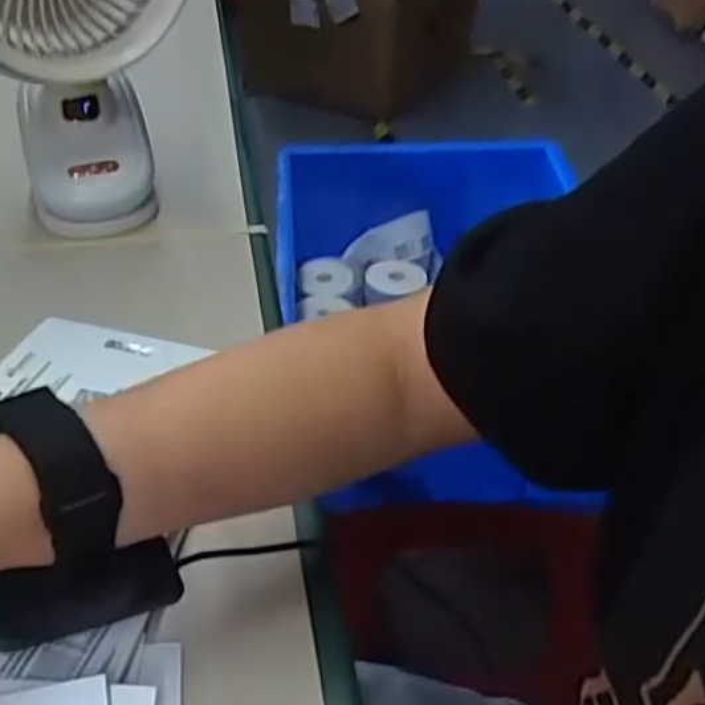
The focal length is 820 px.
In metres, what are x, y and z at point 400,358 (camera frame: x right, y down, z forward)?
(0.016, 0.003, 0.312)

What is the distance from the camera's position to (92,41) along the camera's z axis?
0.549 meters

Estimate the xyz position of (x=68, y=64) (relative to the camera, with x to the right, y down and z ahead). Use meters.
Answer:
(-0.176, -0.176, 0.496)

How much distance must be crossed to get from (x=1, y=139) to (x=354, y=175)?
397 millimetres

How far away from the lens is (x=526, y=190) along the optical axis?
1012 mm

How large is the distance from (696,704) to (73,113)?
1.634 feet

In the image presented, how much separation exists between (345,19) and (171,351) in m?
2.042

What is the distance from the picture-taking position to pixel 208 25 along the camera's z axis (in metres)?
1.068

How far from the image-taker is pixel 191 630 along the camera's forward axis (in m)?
0.330

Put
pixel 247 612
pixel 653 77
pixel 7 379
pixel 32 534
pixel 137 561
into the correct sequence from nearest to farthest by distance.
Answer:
pixel 32 534 < pixel 137 561 < pixel 247 612 < pixel 7 379 < pixel 653 77

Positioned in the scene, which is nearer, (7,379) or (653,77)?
(7,379)

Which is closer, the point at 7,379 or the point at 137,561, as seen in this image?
the point at 137,561

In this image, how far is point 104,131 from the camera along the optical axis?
552 millimetres

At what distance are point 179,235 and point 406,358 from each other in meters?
0.285

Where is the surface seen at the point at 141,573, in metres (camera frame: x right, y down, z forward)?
(-0.077, 0.080, 0.286)

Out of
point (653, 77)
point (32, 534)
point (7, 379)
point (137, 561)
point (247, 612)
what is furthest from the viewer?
point (653, 77)

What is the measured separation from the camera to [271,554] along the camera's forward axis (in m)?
0.350

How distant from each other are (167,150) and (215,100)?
0.332ft

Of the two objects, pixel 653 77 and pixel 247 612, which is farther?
pixel 653 77

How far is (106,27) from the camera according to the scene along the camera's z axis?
542mm

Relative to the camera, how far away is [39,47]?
54.1cm

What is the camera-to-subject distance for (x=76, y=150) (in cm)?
53.9

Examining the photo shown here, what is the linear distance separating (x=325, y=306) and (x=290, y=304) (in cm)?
3.7
